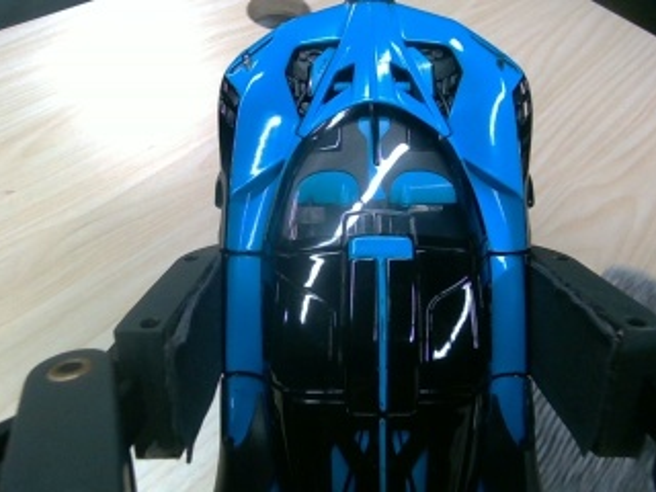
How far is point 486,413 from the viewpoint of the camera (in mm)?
79

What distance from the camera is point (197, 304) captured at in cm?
7.3

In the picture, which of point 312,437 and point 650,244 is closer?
point 312,437

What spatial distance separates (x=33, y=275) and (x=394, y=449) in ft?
0.665

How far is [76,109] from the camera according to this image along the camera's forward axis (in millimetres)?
264

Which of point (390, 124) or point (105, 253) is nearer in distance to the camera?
point (390, 124)

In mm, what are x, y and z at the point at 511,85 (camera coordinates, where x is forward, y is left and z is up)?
(89, -37, 32)

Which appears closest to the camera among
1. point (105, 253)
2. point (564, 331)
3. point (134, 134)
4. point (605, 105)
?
point (564, 331)

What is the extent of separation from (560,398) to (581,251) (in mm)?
209

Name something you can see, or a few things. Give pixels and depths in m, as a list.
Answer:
- blue toy car (376, 206): 0.083 m

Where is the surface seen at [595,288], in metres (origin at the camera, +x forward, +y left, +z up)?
(0.073, -0.044, -0.007)

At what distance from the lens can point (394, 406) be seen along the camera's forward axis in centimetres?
7.5

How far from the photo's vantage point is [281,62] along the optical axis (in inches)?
3.52

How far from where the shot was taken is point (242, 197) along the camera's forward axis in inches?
3.33

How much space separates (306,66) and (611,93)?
0.344 m

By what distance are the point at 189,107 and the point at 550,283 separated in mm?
254

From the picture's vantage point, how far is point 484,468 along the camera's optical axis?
0.079m

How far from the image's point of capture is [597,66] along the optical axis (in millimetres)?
356
